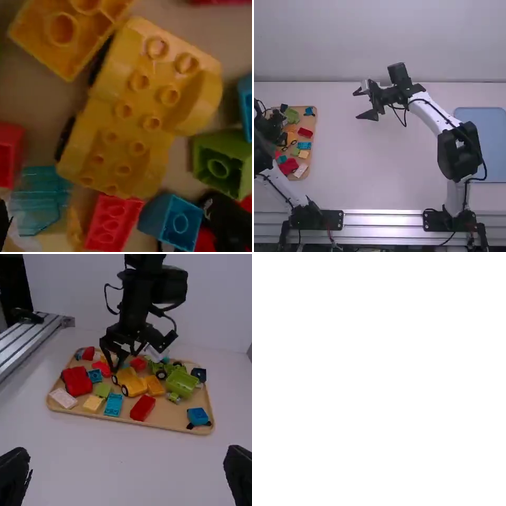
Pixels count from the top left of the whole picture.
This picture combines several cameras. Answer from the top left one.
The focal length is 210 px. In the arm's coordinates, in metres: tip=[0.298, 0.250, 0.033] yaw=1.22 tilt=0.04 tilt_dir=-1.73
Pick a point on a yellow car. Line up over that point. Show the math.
Yellow car: pixel (131, 120)
Where the gripper would land: (111, 172)
Offset right in the image ≈ 0.010 m
Offset up in the image ≈ 0.031 m
Image right, in the arm's axes = (cos(yaw), sin(yaw)) = (cos(1.22), sin(1.22)) = (0.344, 0.939)
Image up, in the arm's axes = (-sin(yaw), cos(yaw)) = (-0.939, 0.344)
Move = offset right * image right + offset up * image up = 0.010 * (0.344, 0.939) + 0.031 * (-0.939, 0.344) = (-0.026, 0.020) m
Goal = tip + move = (0.298, 0.250) + (-0.026, 0.020) = (0.272, 0.270) m
Distance to move = sqrt((-0.026)^2 + 0.020^2) = 0.033 m
Lined up already (within 0.02 m)? 0.033 >= 0.02, so no
